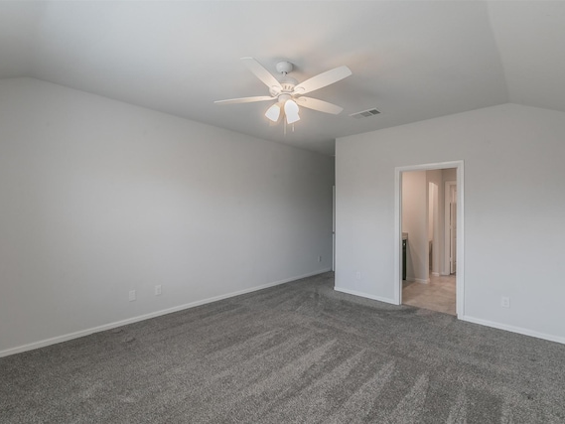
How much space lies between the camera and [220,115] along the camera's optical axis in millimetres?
3853

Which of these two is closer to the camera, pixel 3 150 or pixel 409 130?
pixel 3 150

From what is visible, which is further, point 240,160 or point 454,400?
point 240,160

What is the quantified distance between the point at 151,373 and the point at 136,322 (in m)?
1.30

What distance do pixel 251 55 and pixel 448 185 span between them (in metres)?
5.30

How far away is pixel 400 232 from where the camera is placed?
4184 mm

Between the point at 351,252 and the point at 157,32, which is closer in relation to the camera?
the point at 157,32

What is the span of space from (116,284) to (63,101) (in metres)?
2.09

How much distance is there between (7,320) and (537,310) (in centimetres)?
541

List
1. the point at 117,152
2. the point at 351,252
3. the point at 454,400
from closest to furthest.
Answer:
the point at 454,400, the point at 117,152, the point at 351,252

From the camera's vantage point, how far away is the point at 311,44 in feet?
6.98

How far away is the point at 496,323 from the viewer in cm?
332

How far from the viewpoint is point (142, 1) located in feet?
5.74

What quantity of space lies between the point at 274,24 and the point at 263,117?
2.00 metres

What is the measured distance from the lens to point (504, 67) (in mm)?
2365

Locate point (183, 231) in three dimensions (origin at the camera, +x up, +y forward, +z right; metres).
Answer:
(-0.28, 4.02, -1.39)

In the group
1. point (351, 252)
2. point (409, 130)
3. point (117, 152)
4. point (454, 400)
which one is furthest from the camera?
point (351, 252)

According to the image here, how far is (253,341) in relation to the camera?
303 centimetres

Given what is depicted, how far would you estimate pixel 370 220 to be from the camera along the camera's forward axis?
4.52 m

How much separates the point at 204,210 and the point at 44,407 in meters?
2.68

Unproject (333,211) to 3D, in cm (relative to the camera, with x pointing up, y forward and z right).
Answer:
(2, 662, 119)

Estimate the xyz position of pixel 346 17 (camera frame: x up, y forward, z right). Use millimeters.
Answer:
(1259, 1829, 412)

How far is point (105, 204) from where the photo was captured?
10.9 ft
